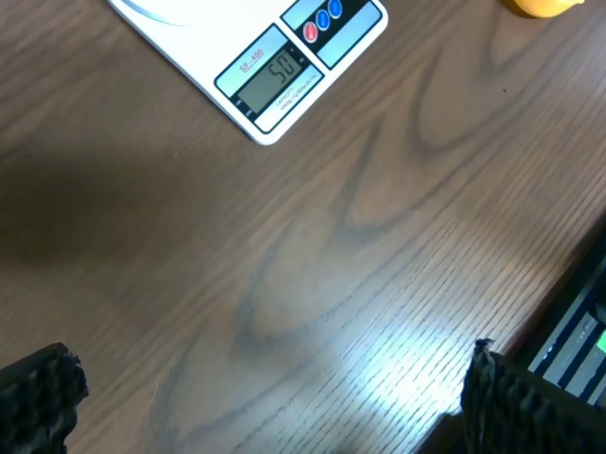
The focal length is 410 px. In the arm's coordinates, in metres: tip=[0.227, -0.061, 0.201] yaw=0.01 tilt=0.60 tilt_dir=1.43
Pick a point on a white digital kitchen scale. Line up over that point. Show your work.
White digital kitchen scale: at (264, 51)
Spot straight below the gripper: (246, 311)
Error right in the image ~ 0.010 m
Error up in the image ~ 0.192 m
Image right, in the arm's axes = (cos(yaw), sin(yaw)) = (cos(0.01), sin(0.01)) = (1.000, 0.010)
Image up, in the arm's axes = (-sin(yaw), cos(yaw)) = (-0.010, 1.000)
Move = error right * image right + error up * image up = 0.010 * (1.000, 0.010) + 0.192 * (-0.010, 1.000) = (0.008, 0.192) m
New position = tip + move = (0.227, -0.061) + (0.008, 0.192) = (0.235, 0.131) m
Length of the move = sqrt(0.008**2 + 0.192**2) = 0.192 m
Lined up to begin with (within 0.02 m)? 0.192 >= 0.02, so no
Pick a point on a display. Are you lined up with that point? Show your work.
Display: at (275, 76)
Spot straight below the gripper: (246, 311)
Error right in the image ~ 0.019 m
Error up in the image ~ 0.174 m
Image right, in the arm's axes = (cos(yaw), sin(yaw)) = (cos(0.01), sin(0.01)) = (1.000, 0.010)
Image up, in the arm's axes = (-sin(yaw), cos(yaw)) = (-0.010, 1.000)
Move = error right * image right + error up * image up = 0.019 * (1.000, 0.010) + 0.174 * (-0.010, 1.000) = (0.017, 0.174) m
New position = tip + move = (0.227, -0.061) + (0.017, 0.174) = (0.244, 0.113) m
Length of the move = sqrt(0.017**2 + 0.174**2) = 0.175 m
Lined up (within 0.02 m)? 0.175 >= 0.02, so no
